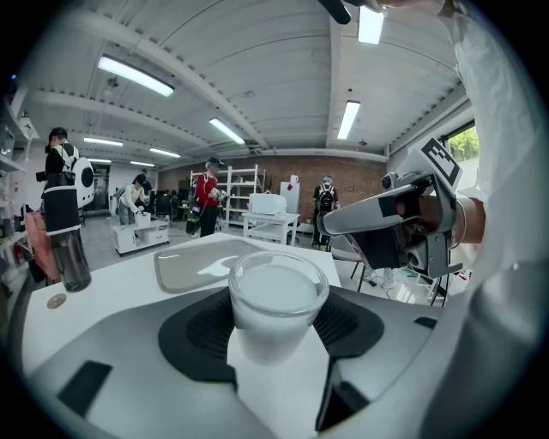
200 cm — is the spot at [297, 125] closer than that to the camera? (yes/no)
No
Not the pixel distance, the real one: how far is the spot at [323, 124] from the spot at [304, 126], in cm?
As the crow flies, the spot at [323, 124] to the spot at [304, 126] is 49 cm.
the spot at [262, 147] or the spot at [323, 124] nearer to camera
Between the spot at [262, 147] and the spot at [323, 124], the one more in the foreground is the spot at [323, 124].
Do you think the spot at [240, 195] or the spot at [378, 249] is closer to the camera?
Of the spot at [240, 195] and the spot at [378, 249], the shallower in depth is the spot at [378, 249].
So is the spot at [304, 126] further from the camera than 620 cm, would you say? (yes/no)
No
What is the distance between the camera and the spot at [390, 249], in cm?
The range from the camera to the spot at [390, 249] is 13 cm.
Quick check: how far is the spot at [378, 249] from the spot at [297, 125], in cm?
Between the spot at [378, 249] and the spot at [297, 125], the distance is 363 cm.
